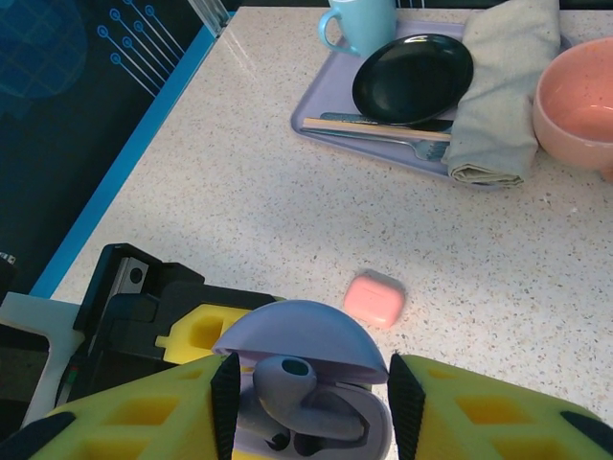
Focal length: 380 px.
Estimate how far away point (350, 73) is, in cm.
53.8
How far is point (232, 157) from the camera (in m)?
0.568
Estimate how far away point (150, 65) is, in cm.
70.1
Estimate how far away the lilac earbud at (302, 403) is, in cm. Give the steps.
True span ≈ 2.7 cm
Edge pixels: (262, 360), (335, 439)
Span in pixels = √((335 − 262)² + (439 − 360)²) = 108 px
Depth = focal length × true span ÷ span in pixels = 380 × 2.7 ÷ 108 = 9.5 cm
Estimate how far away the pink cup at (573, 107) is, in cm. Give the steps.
True span ≈ 11.0 cm
Edge pixels: (573, 47), (573, 164)
Span in pixels = 164 − 47 = 117 px
Depth = focal length × true span ÷ span in pixels = 380 × 11.0 ÷ 117 = 35.7 cm
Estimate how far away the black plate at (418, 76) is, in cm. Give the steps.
True span ≈ 14.8 cm
Edge pixels: (354, 78), (471, 78)
Span in pixels = 471 − 354 = 117 px
Depth = focal length × true span ÷ span in pixels = 380 × 14.8 ÷ 117 = 48.1 cm
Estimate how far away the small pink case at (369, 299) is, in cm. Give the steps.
True span ≈ 5.7 cm
Edge pixels: (348, 290), (399, 313)
Span in pixels = √((399 − 348)² + (313 − 290)²) = 56 px
Depth = focal length × true span ÷ span in pixels = 380 × 5.7 ÷ 56 = 38.7 cm
